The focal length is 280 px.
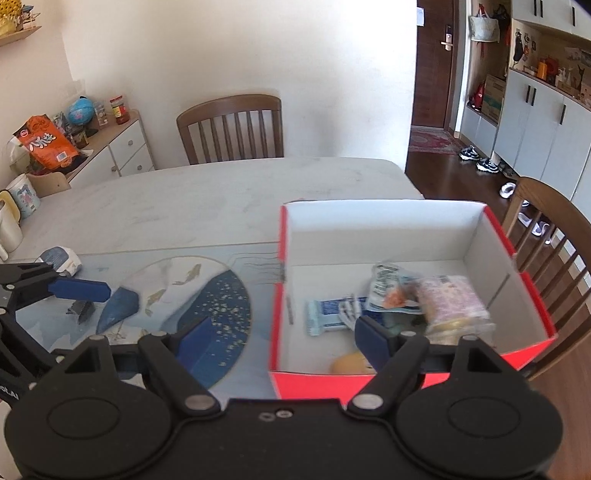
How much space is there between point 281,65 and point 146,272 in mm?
1034

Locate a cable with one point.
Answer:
(348, 310)

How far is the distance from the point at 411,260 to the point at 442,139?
274.1 cm

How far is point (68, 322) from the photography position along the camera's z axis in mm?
346

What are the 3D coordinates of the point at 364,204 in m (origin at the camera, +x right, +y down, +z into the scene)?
(0.085, -0.044, 0.342)

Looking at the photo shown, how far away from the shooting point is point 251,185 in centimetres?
58.6

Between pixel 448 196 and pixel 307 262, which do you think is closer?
pixel 307 262

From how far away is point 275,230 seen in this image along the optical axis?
0.477 m

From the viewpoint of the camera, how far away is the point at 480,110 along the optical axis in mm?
2097

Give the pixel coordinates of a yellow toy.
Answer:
(350, 363)

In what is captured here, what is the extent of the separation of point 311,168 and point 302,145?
0.743 m

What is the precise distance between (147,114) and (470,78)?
2.814m

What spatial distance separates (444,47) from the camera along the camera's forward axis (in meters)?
2.109

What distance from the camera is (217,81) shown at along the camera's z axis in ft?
3.565

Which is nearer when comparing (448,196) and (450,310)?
(450,310)

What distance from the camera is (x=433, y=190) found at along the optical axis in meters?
1.899

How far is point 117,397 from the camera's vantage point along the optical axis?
0.157 feet

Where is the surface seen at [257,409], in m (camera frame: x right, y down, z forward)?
(-0.008, 0.035, 0.052)

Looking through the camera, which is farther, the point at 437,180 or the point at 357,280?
the point at 437,180
